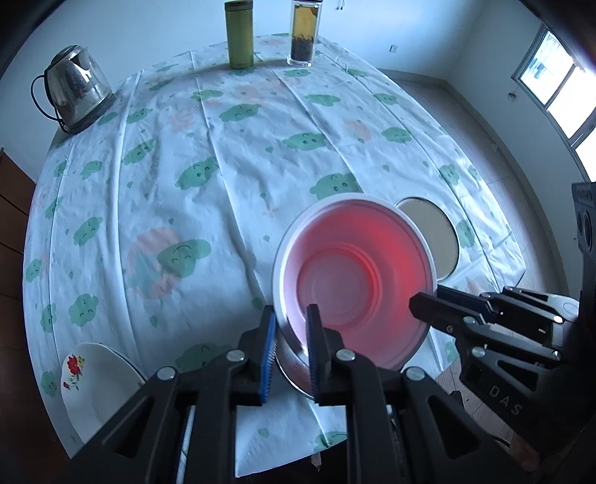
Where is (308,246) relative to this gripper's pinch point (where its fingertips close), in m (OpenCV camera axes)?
(0.012, -0.041, 0.026)

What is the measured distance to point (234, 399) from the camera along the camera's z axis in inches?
2.57

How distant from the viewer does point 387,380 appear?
0.220 feet

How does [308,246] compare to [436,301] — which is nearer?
[436,301]

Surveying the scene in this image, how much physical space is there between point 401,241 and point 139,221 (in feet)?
0.991

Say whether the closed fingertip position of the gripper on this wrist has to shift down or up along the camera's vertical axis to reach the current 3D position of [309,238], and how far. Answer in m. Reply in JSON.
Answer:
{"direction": "up", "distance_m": 0.046}

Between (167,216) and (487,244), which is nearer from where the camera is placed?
(167,216)

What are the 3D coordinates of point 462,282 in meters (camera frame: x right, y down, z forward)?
(0.245, 0.039, 0.258)

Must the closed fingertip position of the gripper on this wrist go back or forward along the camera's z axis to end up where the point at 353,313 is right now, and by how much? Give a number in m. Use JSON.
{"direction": "forward", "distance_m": 0.040}

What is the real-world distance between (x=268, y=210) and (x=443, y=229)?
0.722 feet

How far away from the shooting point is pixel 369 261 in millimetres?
173

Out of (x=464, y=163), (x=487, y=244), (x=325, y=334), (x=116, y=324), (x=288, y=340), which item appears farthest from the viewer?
(x=464, y=163)

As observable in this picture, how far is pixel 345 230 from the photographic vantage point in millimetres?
161

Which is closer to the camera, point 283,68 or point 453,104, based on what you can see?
point 283,68

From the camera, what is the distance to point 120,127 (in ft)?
1.029

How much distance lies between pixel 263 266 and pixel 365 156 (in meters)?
0.225

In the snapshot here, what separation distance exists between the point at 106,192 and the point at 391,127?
0.504 m

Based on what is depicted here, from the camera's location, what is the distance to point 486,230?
292mm

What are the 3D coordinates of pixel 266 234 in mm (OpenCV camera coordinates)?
(-29, -23, 257)

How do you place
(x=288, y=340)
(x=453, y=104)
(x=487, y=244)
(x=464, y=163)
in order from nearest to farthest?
1. (x=288, y=340)
2. (x=487, y=244)
3. (x=464, y=163)
4. (x=453, y=104)

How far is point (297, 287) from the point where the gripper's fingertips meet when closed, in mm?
36

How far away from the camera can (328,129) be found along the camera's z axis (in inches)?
12.71

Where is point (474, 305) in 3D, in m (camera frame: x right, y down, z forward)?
(0.118, 0.033, 0.110)

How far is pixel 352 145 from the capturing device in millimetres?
314

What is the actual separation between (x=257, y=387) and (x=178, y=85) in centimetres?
57.0

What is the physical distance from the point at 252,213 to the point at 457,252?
0.252 meters

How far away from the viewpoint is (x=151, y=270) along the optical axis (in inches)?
9.24
